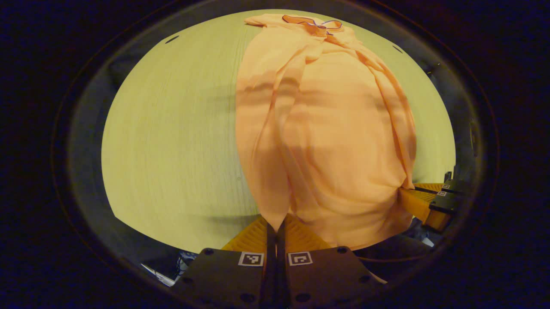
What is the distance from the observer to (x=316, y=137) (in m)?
0.12

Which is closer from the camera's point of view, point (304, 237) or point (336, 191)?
point (304, 237)

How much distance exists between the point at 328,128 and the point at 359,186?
0.248ft

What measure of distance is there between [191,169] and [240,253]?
0.372 ft

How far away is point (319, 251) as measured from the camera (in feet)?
0.20

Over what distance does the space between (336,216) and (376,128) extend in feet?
0.40

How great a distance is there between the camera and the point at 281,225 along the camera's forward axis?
106 millimetres

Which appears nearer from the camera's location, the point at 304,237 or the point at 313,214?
the point at 304,237

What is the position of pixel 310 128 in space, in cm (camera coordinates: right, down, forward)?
(3.3, -3.2, 12.5)

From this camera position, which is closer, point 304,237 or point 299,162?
point 304,237

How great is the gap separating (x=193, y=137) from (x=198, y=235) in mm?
145

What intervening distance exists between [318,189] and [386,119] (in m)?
0.14

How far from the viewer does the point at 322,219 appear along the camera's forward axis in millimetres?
128

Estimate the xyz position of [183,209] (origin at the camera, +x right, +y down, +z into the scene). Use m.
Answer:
(-0.117, 0.072, 0.134)

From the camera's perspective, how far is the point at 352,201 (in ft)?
0.41

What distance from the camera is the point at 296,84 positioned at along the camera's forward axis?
0.12m

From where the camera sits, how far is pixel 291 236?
9.0 cm

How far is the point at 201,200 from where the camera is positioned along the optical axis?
13.3cm

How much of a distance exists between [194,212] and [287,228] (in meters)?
0.11

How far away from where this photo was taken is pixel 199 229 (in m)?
0.14

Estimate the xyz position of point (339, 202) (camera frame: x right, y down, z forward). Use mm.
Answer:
(66, 51, 124)
